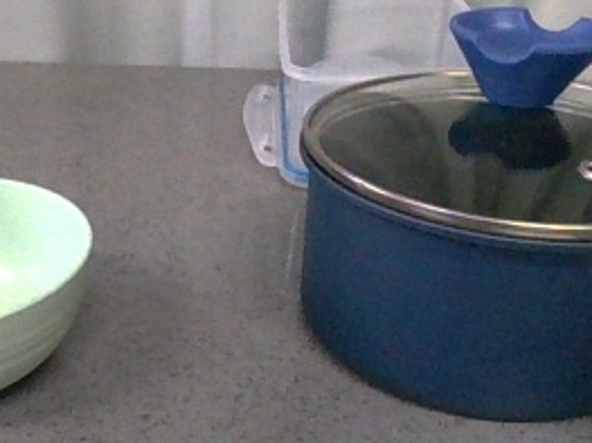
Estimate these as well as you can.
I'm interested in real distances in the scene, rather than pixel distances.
spatial distance pixel <570, 405> to pixel <566, 77>: 128 millimetres
3D dist pixel <386, 408> to pixel <433, 437>: 24 millimetres
distance from camera to pixel <433, 437>: 355 millimetres
closer one (pixel <217, 232>, pixel <433, 217>): pixel <433, 217>
